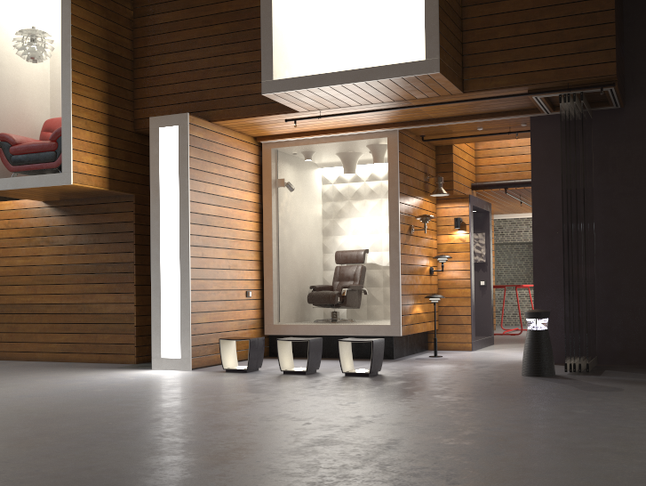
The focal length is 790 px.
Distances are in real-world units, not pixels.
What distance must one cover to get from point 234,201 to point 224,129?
94 centimetres

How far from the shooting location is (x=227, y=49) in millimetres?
9950

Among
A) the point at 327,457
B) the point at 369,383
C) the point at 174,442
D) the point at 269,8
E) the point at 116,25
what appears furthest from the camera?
the point at 116,25

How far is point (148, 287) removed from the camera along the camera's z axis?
10636 millimetres

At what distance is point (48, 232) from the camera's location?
11.0 m

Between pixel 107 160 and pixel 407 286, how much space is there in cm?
417

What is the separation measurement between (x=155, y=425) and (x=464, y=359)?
5610 mm

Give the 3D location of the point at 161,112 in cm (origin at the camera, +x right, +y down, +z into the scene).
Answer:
(-209, -168, 1034)

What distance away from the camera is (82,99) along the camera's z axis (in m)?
9.63

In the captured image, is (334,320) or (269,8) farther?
(334,320)

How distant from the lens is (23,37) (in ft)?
32.7

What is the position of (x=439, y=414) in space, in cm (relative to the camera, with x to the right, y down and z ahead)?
(86, 127, 578)

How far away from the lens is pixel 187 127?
31.4 ft

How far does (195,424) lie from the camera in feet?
18.3

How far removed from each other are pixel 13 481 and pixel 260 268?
23.5ft

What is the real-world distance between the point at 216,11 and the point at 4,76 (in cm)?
293

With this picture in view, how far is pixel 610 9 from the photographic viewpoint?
8052 mm

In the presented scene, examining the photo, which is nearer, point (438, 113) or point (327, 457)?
point (327, 457)

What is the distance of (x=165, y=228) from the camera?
963 centimetres

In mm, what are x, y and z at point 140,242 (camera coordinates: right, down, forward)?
(-2413, -3, 10524)

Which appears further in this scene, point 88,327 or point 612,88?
point 88,327

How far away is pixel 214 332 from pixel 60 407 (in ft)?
11.4

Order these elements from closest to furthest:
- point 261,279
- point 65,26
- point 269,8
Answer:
point 269,8
point 65,26
point 261,279
